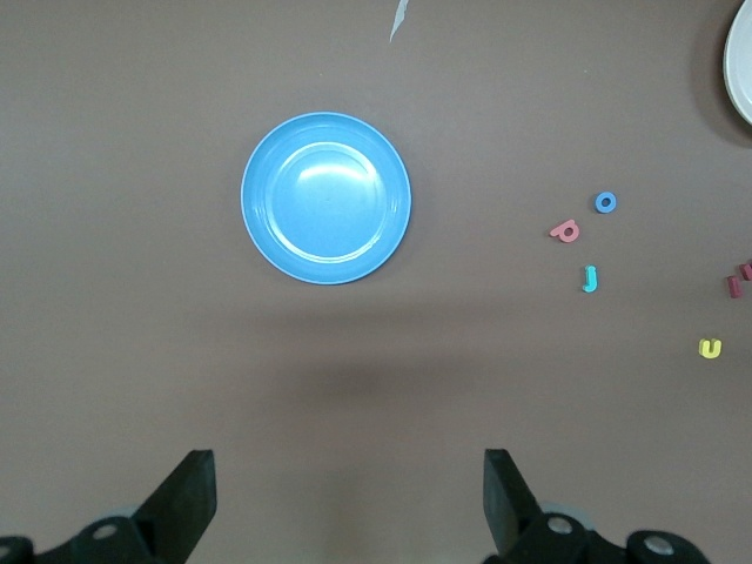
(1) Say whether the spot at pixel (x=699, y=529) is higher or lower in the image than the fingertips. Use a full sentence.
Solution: The spot at pixel (x=699, y=529) is lower in the image.
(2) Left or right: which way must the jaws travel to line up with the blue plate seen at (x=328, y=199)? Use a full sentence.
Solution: With the gripper as reference, the blue plate seen at (x=328, y=199) sits to the left.
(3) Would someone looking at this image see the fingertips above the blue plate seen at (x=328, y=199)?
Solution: No.
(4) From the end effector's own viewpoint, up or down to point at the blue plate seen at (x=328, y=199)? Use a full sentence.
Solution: In this camera frame, the fingers aim at the blue plate seen at (x=328, y=199) once they move up.
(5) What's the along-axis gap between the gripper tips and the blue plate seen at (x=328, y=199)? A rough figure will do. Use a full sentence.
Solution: The axial distance from the jaws to the blue plate seen at (x=328, y=199) is 16 inches.
